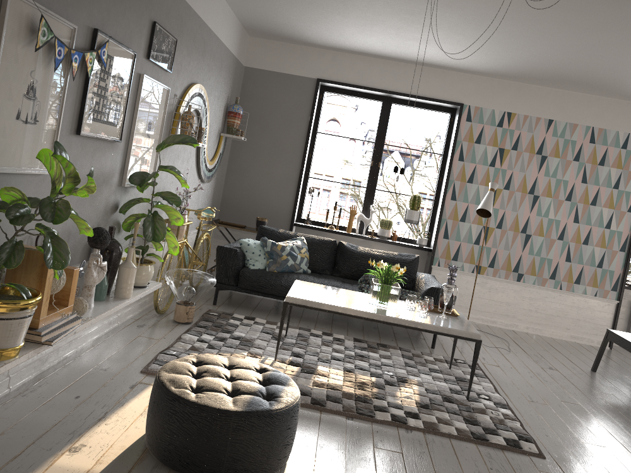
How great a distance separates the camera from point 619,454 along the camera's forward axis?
3713mm

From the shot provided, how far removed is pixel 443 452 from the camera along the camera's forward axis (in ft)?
10.7

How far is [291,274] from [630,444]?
122 inches

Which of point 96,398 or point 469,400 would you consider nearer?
point 96,398

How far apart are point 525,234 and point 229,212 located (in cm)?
368

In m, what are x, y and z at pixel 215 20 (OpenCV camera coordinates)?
(-0.98, -2.11, 5.32)

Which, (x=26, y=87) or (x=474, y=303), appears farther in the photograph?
(x=474, y=303)

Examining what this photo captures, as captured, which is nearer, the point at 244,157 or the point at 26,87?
the point at 26,87

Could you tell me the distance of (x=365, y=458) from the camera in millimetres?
3006

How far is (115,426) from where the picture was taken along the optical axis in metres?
2.85

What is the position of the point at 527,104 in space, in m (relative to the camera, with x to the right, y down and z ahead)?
(2.59, -1.61, 6.74)

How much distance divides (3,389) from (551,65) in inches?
219

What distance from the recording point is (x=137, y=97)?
12.6ft

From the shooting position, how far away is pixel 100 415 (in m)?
2.92

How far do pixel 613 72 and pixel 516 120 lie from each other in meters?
1.34

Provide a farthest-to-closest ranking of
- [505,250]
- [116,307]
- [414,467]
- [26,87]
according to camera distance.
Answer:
[505,250] > [116,307] > [414,467] > [26,87]

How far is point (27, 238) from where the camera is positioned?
288 cm

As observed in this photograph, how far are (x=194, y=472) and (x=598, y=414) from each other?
3336 millimetres

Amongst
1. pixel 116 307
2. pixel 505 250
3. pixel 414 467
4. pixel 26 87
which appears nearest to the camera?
pixel 26 87

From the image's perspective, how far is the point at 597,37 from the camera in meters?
4.62

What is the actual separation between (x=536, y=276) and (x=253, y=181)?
3696 millimetres

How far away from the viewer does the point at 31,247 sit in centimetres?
266

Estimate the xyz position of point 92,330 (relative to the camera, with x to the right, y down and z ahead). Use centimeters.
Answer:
(-155, 65, 392)
